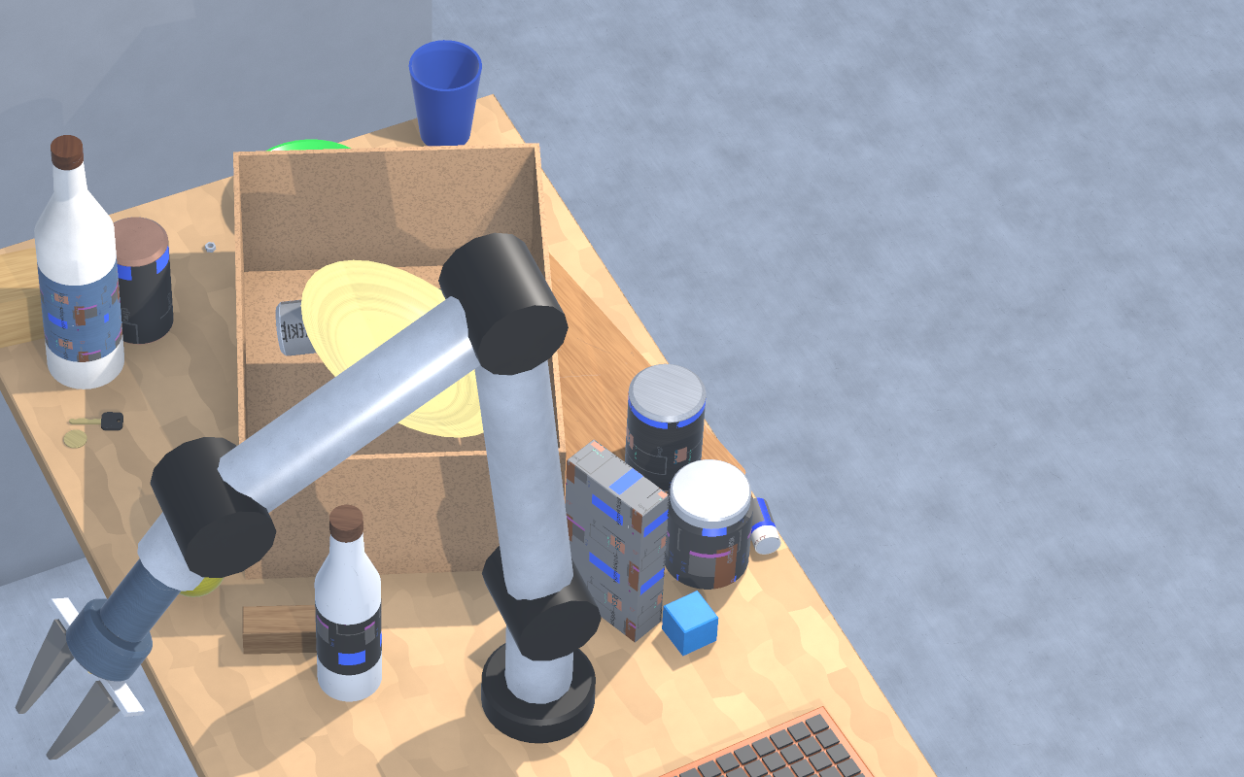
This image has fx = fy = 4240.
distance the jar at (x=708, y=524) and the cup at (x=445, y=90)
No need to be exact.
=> around 2 ft
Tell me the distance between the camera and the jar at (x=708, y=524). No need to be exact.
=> around 13 ft
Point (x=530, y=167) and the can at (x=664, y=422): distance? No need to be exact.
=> around 1 ft
